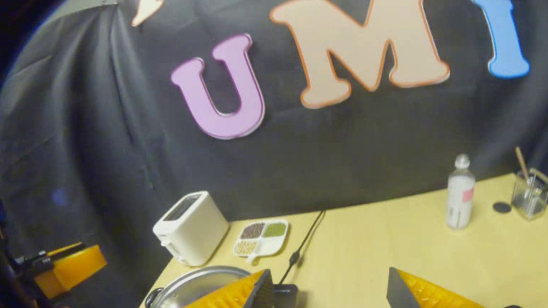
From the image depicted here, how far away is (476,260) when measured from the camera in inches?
10.84

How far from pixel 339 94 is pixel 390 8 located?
11.10 inches

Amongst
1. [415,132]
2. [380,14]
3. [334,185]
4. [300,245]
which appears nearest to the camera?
[380,14]

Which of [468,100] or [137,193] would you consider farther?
[137,193]

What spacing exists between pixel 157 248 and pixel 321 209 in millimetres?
642

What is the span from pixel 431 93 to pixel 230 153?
0.57m

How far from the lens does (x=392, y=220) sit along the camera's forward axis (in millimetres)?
517

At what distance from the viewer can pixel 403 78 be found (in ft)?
1.47

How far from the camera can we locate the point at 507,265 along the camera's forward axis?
0.21m

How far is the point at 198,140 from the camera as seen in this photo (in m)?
0.66

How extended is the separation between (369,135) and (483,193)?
0.40 m

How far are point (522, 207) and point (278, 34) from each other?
771mm

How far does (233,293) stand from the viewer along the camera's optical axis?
0.11m

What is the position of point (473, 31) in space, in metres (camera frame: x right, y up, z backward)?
(0.441, 0.373, -0.322)

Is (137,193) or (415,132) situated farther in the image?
(137,193)

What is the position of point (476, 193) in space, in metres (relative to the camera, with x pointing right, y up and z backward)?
(0.559, -0.115, -0.452)

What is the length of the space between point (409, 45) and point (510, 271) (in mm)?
600

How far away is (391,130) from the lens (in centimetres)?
51.4

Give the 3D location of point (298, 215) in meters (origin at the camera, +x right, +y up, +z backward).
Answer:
(0.073, -0.224, -0.707)

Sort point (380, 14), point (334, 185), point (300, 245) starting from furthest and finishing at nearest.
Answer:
point (334, 185), point (300, 245), point (380, 14)

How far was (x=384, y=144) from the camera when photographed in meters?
0.54

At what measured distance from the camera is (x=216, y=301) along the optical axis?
97mm

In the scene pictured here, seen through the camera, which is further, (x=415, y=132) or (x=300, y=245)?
(x=300, y=245)
